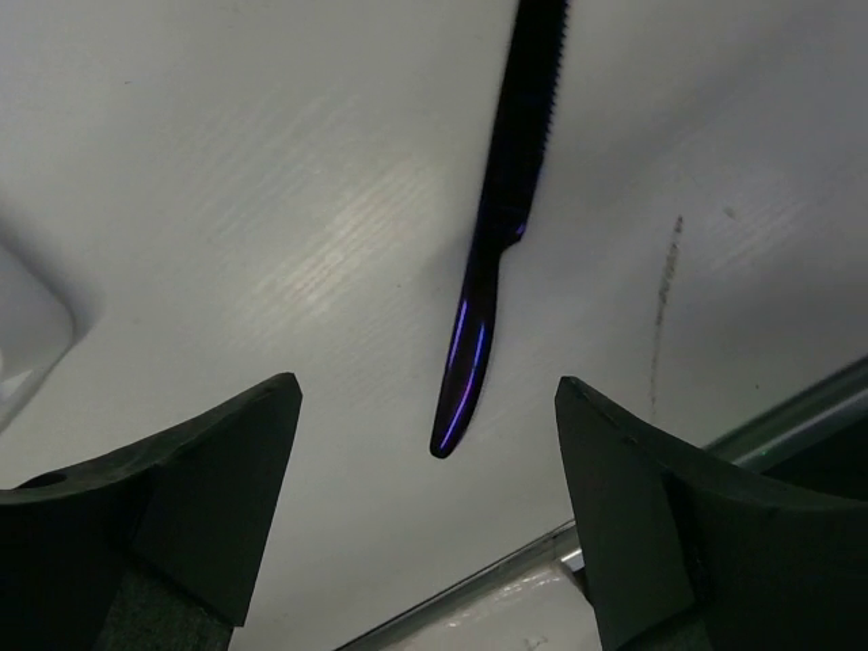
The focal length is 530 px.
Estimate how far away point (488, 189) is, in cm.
19.7
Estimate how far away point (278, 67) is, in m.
0.198
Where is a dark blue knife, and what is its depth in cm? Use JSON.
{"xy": [525, 105], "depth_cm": 18.7}
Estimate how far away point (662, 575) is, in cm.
7.7
